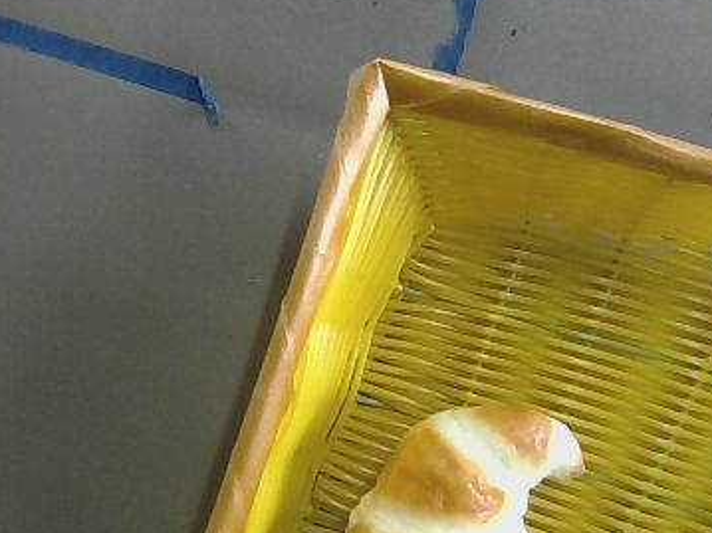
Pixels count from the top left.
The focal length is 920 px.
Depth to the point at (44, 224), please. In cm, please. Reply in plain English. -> Its depth is about 36.0 cm.
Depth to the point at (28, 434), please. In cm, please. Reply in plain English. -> Its depth is about 35.9 cm.
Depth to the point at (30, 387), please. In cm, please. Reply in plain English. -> Its depth is about 35.9 cm.
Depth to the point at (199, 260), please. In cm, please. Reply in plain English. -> Its depth is about 35.8 cm.
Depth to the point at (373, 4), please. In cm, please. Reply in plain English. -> Its depth is about 35.7 cm.
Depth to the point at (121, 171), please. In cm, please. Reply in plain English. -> Its depth is about 35.9 cm.
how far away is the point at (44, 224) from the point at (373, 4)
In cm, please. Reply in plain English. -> About 15.5 cm.
